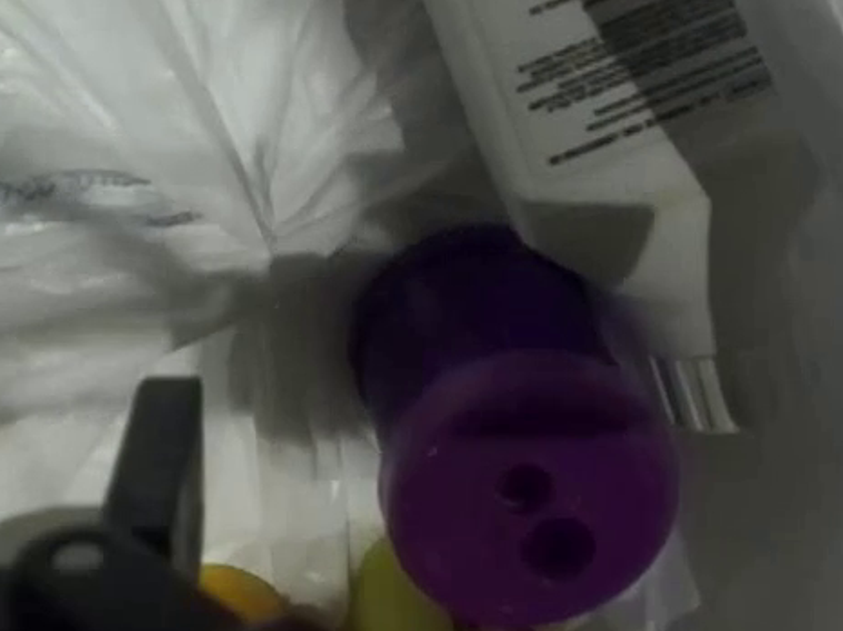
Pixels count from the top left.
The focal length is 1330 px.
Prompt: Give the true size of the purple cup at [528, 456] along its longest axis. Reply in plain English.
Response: Best guess, 6.8 centimeters.

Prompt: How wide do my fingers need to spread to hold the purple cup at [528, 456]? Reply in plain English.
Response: Around 4.3 centimeters, I'd say.

